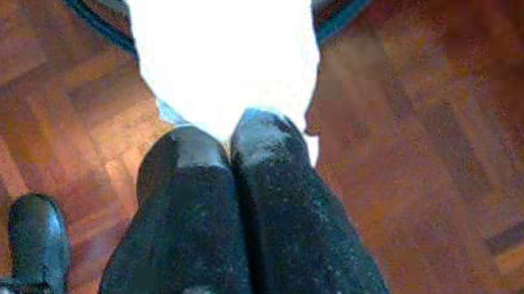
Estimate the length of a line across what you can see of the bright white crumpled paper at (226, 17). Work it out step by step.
Actual span: about 4.1 cm
Opposite edges: (129, 16), (312, 18)
Span in pixels = sqrt((312 - 129)^2 + (18 - 16)^2) = 183 px
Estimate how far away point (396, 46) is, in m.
0.628
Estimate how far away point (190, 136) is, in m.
0.084
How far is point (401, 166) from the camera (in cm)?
64.4
